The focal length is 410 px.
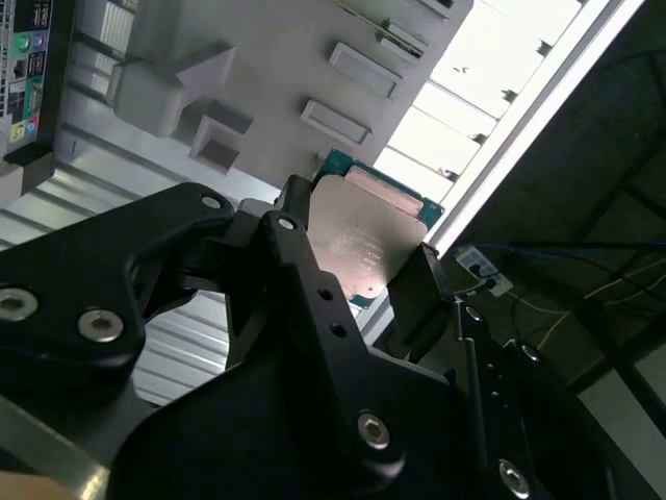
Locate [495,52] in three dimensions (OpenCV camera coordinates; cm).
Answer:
(12.8, -15.2, 31.8)

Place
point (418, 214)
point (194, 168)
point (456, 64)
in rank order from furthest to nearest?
point (194, 168) → point (456, 64) → point (418, 214)

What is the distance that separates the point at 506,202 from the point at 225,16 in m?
1.141

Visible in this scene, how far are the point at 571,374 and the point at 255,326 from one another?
194.5 centimetres

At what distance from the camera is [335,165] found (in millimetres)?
133

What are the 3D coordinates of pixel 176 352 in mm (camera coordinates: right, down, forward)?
(-192, 129, 507)

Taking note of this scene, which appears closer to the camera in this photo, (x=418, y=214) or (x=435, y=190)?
(x=418, y=214)

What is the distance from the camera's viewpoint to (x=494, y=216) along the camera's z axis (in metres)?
1.288

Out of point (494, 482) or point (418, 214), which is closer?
point (494, 482)

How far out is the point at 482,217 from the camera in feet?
4.237

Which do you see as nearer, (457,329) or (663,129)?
(457,329)

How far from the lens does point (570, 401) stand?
0.325ft

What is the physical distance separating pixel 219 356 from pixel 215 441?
479mm

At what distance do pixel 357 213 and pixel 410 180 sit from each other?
0.820 ft

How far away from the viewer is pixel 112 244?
7.6 cm

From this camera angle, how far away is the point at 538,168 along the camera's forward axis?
1.202 m

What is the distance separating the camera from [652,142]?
1152 mm

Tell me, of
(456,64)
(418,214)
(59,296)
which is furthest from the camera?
(456,64)

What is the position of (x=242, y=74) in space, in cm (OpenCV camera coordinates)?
(-7.0, -13.8, 32.6)

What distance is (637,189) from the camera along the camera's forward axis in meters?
1.224

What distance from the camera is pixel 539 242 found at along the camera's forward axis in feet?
4.362

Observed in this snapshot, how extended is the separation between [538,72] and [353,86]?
0.147 meters

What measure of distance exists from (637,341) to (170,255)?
1.882m
